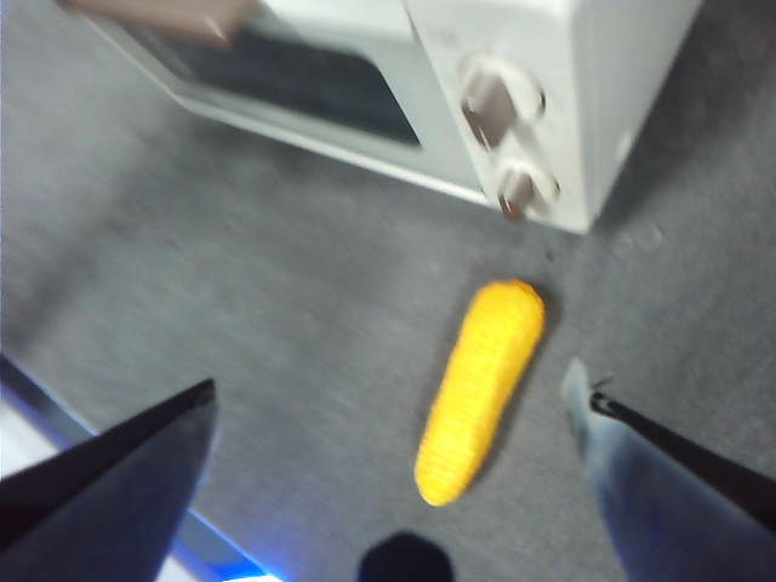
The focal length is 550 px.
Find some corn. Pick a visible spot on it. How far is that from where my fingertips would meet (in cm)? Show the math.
Where the fingertips would meet: at (397, 394), depth ≈ 13.4 cm
Corn: at (502, 326), depth ≈ 30.6 cm
Ahead = object depth − fingertip depth = 30.6 − 13.4 = 17.2 cm
Right of the fingertips ≈ 5.9 cm
Down from the fingertips ≈ -0.5 cm
Distance = √(ahead² + right² + down²) = √(17.2² + 5.9² + (-0.5)²) = 18.2 cm
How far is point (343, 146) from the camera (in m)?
0.376
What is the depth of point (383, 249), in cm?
39.1
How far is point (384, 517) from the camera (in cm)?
33.0
